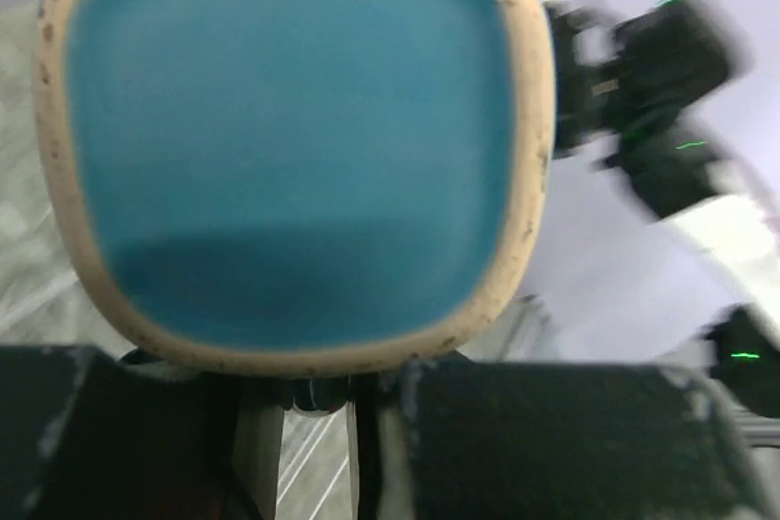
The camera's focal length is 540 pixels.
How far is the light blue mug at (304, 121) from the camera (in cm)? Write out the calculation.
Real size ≈ 5.1 cm
Endpoints: (37, 121), (553, 121)
Size in pixels = 553 − 37 = 516 px
Depth = focal length × real size ÷ size in pixels = 540 × 5.1 ÷ 516 = 5.3 cm
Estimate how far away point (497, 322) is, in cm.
89.0
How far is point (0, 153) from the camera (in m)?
0.451
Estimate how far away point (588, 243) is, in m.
0.901
